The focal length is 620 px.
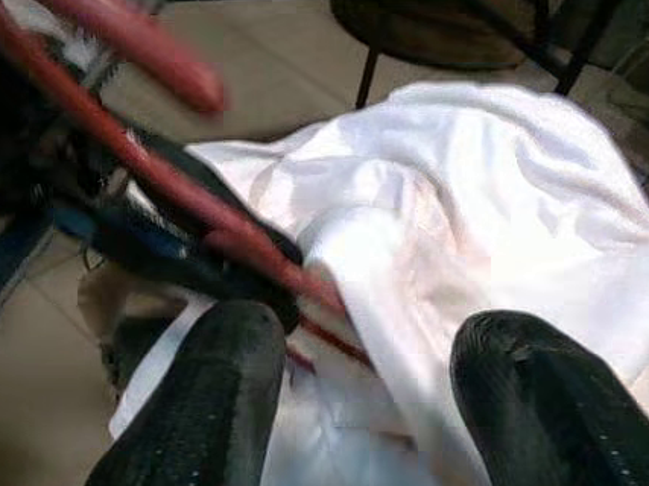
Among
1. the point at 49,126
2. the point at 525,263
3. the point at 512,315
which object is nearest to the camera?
the point at 512,315

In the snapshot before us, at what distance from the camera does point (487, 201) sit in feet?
1.126

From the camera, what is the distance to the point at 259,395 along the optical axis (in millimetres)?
80

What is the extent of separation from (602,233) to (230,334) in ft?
1.002

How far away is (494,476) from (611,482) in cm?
2.8

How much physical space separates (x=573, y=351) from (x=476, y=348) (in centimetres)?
1.7

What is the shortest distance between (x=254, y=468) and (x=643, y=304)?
0.939ft

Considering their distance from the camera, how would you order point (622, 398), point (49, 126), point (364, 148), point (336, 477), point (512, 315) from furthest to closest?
point (364, 148) → point (336, 477) → point (49, 126) → point (512, 315) → point (622, 398)

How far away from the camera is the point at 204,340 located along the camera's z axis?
81mm

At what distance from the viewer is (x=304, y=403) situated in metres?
0.233

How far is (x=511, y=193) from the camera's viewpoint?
34.7cm

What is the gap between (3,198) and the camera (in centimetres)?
16.4

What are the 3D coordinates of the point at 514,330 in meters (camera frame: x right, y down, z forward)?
(0.028, 0.013, 0.090)

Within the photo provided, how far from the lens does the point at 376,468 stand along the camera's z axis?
0.218m

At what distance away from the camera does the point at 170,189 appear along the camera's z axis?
5.74 inches

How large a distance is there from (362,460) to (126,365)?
0.544 ft

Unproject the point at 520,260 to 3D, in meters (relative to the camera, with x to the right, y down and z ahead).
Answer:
(0.103, 0.009, 0.326)

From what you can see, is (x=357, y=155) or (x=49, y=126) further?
(x=357, y=155)

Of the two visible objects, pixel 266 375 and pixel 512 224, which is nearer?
pixel 266 375

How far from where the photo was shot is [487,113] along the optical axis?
376 millimetres

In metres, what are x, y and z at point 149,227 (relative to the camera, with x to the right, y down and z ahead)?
(-0.045, -0.004, 0.160)

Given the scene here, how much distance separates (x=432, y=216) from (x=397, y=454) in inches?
5.82
